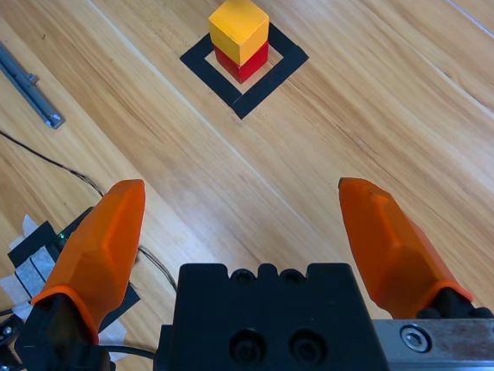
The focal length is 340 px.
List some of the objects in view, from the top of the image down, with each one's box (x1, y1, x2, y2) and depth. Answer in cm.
1. black square tape outline: [180, 23, 309, 119]; 37.1 cm
2. red cube: [214, 41, 269, 83]; 34.9 cm
3. black square tape outline: [8, 207, 140, 331]; 36.0 cm

